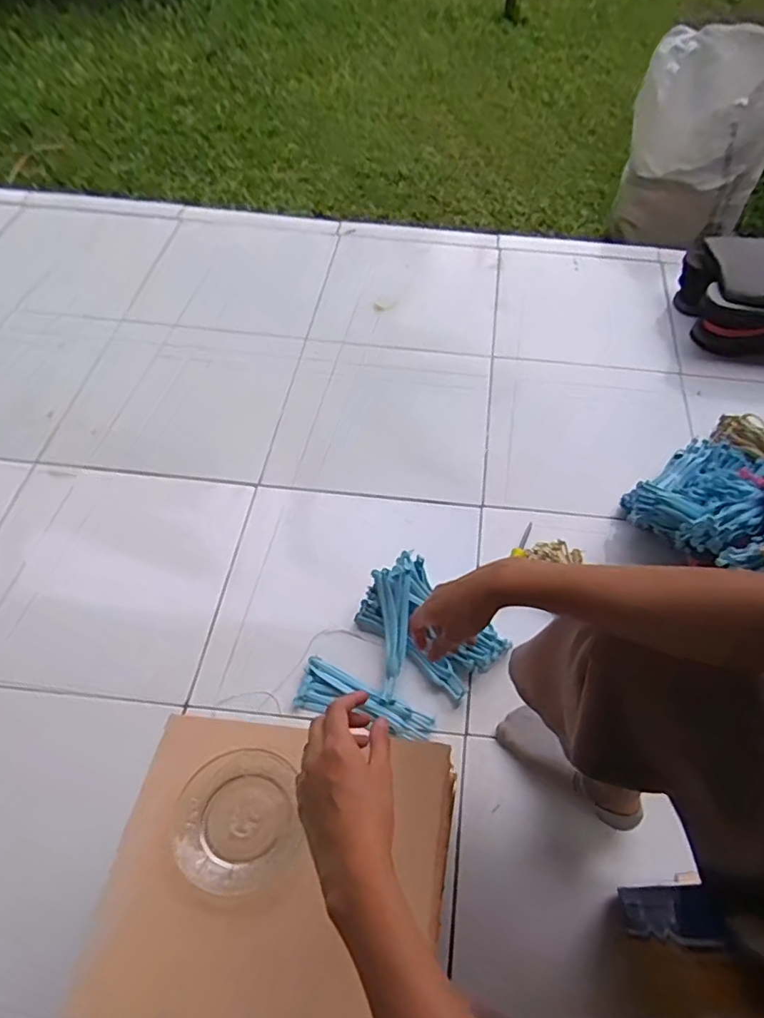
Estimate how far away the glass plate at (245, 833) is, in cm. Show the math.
Edges: (237, 750), (237, 899)
Actual size ~ 13.4 cm
Size in pixels = 899 - 750 = 149 px
Focal length ~ 570 px
Distance from the camera = focal length * actual size / size in pixels = 570 * 13.4 / 149 = 51.3 cm
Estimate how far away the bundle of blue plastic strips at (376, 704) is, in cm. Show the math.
Edges: (300, 681), (435, 729)
Actual size ~ 20.1 cm
Size in pixels = sqrt((435 - 300)**2 + (729 - 681)**2) = 143 px
Distance from the camera = focal length * actual size / size in pixels = 570 * 20.1 / 143 = 80.1 cm
